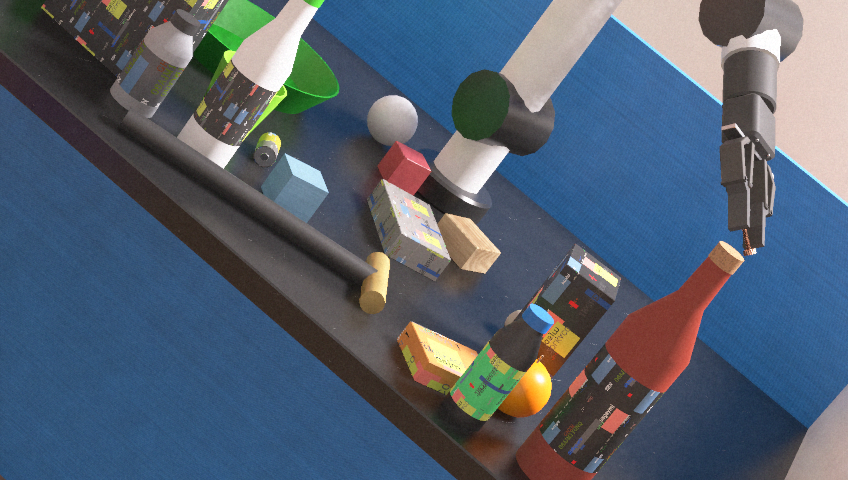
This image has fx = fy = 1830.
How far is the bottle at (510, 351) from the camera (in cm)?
185.6
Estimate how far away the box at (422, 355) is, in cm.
196.1
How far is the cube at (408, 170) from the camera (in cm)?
238.7
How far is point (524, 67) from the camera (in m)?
2.289
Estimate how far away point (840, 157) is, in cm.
600.8
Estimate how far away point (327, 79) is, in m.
2.362
